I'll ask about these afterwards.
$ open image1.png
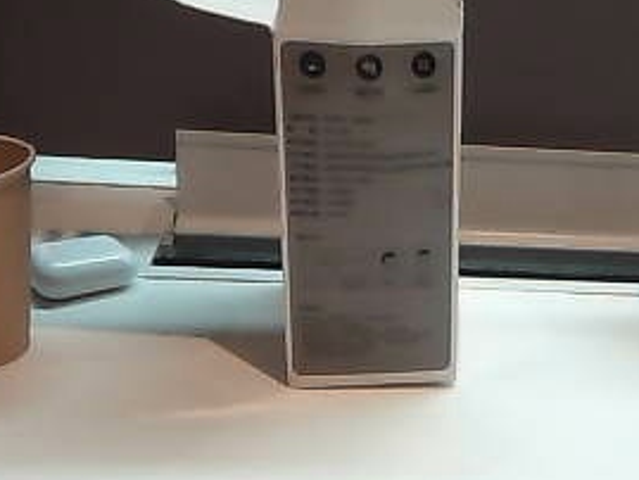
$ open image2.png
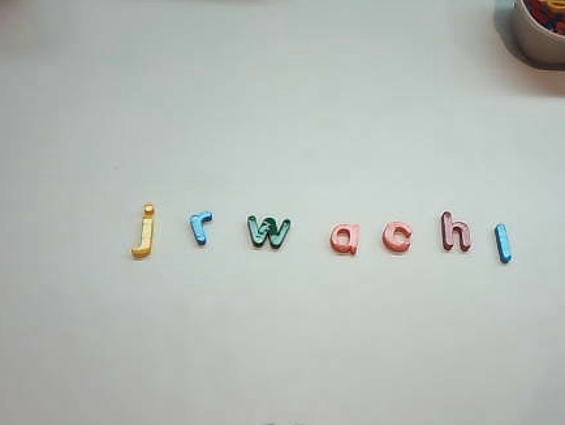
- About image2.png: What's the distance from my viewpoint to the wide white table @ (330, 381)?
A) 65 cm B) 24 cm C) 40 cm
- C) 40 cm
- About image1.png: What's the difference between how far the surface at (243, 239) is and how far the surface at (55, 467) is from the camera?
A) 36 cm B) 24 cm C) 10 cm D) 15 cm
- B) 24 cm
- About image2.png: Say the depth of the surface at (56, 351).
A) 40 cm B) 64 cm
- A) 40 cm
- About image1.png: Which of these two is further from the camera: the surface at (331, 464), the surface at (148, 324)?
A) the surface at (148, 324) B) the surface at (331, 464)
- A) the surface at (148, 324)
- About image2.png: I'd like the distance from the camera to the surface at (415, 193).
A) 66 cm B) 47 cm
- B) 47 cm
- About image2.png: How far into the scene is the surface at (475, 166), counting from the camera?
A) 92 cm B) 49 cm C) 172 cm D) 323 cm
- B) 49 cm
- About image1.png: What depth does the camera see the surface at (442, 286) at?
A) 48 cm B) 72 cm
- A) 48 cm
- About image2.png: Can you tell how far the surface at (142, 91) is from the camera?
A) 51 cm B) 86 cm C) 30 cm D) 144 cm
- A) 51 cm
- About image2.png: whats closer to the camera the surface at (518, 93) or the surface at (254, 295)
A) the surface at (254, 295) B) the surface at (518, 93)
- A) the surface at (254, 295)
